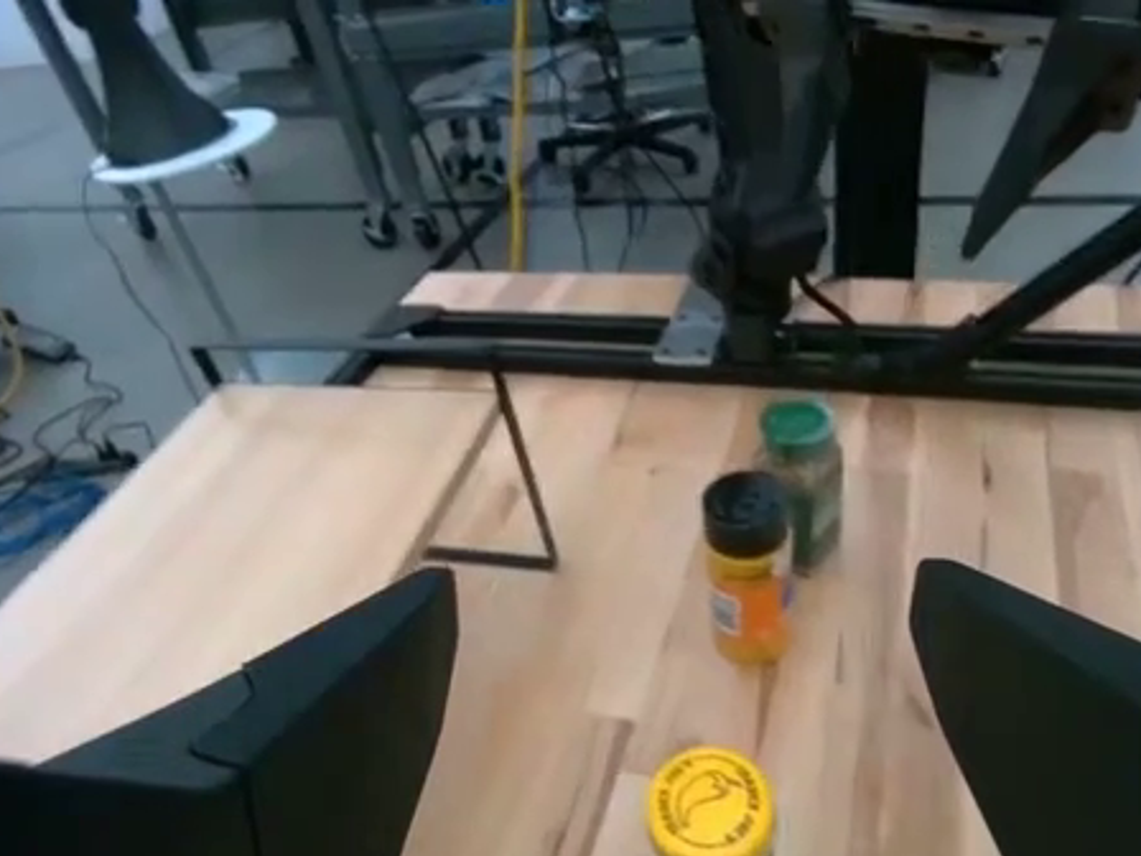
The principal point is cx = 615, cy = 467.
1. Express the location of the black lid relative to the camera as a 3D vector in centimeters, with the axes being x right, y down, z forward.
(6.8, 1.7, 42.4)
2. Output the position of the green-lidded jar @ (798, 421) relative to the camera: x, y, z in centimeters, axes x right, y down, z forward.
(10.5, -2.6, 47.4)
